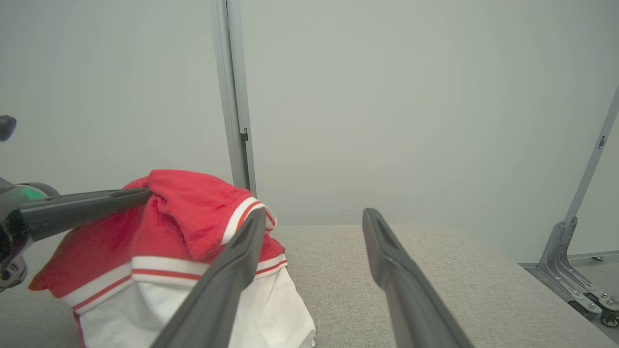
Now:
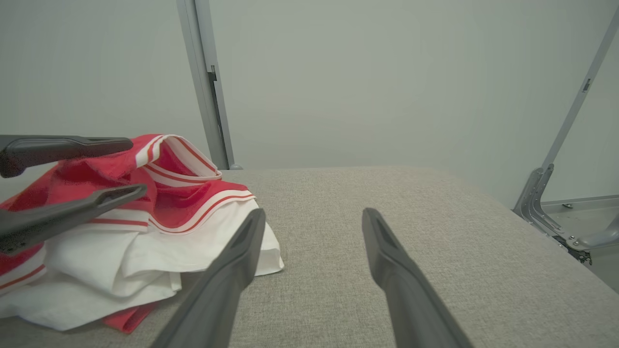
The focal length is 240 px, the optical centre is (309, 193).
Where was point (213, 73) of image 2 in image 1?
[245, 134]
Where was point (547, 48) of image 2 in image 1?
[558, 108]
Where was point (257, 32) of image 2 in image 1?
[285, 100]
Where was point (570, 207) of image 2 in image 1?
[601, 259]
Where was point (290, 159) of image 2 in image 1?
[310, 210]
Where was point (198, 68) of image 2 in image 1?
[232, 129]
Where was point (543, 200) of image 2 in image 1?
[570, 253]
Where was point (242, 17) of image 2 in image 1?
[273, 88]
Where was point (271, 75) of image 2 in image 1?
[296, 135]
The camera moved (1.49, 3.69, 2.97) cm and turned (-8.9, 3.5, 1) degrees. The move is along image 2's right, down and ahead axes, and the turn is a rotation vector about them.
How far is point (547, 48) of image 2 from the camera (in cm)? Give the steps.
Match in image 1: (558, 108)
Lens distortion: too large to triangulate
Estimated depth ≈ 54.9 cm
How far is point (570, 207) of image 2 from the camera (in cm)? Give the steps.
Match in image 1: (601, 259)
Lens distortion: too large to triangulate
Estimated depth ≈ 73.9 cm
